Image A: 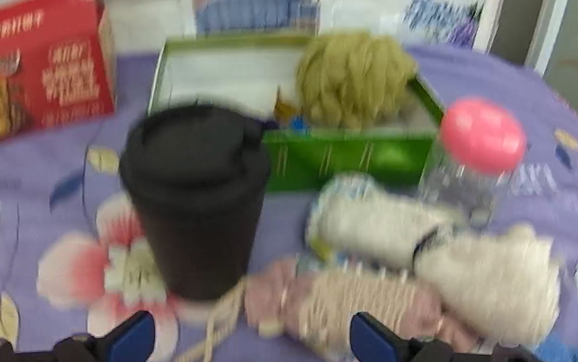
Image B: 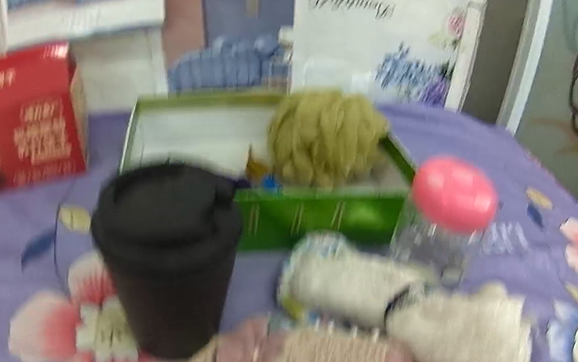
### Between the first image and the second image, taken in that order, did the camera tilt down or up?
up

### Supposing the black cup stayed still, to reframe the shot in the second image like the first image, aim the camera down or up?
down

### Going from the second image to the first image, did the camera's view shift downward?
yes

